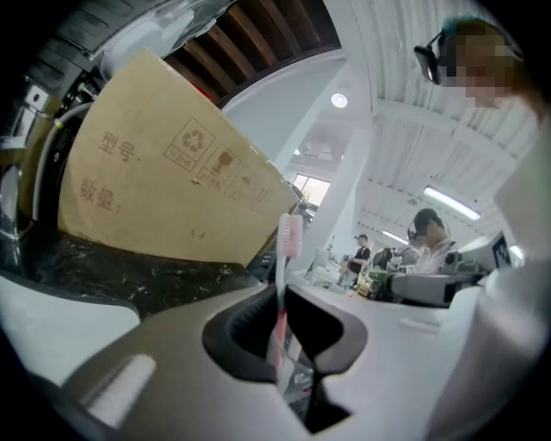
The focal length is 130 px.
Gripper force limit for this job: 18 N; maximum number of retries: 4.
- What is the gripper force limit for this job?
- The gripper force limit is 18 N.
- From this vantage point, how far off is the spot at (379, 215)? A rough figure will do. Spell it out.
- Three hundred forty-four centimetres.
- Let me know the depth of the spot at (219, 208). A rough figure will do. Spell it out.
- Twenty-five centimetres.
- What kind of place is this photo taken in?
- A large indoor workspace
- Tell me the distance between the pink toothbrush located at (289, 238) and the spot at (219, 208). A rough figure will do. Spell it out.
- Twenty centimetres.
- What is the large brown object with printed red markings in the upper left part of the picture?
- It is a cardboard box.
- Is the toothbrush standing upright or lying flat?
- The toothbrush is upright, with its bristles at the top.
